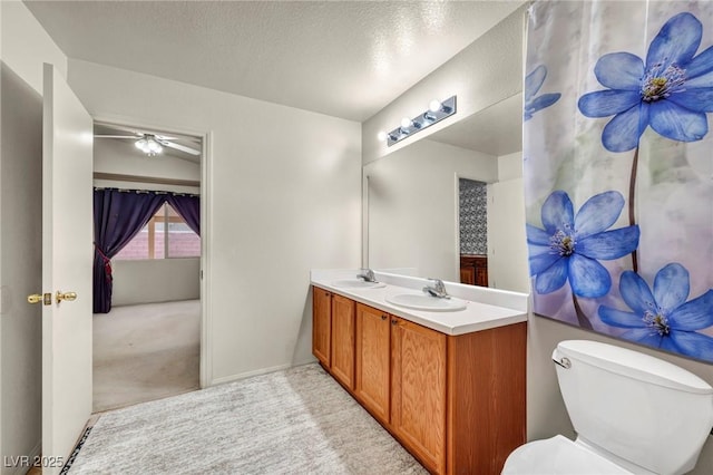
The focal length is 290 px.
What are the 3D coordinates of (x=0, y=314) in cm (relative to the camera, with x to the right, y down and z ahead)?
(-161, 35, 130)

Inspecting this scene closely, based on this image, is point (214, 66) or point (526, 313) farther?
point (214, 66)

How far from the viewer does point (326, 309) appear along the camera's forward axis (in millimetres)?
2445

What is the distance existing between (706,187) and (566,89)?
63 cm

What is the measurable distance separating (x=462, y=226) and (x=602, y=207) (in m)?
0.82

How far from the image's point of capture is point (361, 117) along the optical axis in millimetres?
2879

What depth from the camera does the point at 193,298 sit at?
5809 mm

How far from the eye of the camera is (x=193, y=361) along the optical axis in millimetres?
2848

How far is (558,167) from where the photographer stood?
1.29 m

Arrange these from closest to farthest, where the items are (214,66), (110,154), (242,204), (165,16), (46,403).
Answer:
1. (46,403)
2. (165,16)
3. (214,66)
4. (242,204)
5. (110,154)

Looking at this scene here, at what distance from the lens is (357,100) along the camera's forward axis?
2.53 m

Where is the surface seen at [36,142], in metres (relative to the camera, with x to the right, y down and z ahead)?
(-1.80, -0.53, 1.61)

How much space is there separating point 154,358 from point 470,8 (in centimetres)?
387

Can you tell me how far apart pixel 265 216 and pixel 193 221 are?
3.89 metres

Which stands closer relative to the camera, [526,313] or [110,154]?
[526,313]

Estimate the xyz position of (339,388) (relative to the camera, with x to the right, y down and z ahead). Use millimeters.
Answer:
(-137, 1198, 2279)

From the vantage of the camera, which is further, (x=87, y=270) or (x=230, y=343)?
(x=230, y=343)

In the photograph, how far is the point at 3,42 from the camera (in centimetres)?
133

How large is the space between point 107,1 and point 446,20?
5.87 feet

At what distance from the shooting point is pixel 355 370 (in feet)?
6.69

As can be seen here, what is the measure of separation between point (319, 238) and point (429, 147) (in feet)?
4.26

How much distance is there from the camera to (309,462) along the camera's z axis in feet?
5.02

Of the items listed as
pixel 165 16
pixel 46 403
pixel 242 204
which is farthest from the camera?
pixel 242 204
